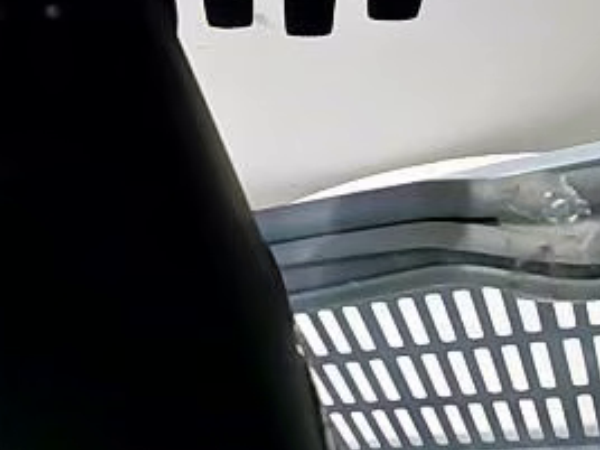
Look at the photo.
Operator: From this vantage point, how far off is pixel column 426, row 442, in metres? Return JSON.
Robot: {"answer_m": 0.419}
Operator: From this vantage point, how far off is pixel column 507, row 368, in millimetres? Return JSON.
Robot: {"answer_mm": 365}
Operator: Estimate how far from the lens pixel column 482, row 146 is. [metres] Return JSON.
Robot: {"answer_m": 0.638}
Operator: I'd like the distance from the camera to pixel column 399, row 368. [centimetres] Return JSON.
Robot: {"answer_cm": 37.6}
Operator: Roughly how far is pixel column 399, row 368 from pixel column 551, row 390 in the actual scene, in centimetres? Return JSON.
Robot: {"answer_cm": 7.9}
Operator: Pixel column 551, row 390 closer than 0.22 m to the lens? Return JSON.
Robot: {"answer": false}
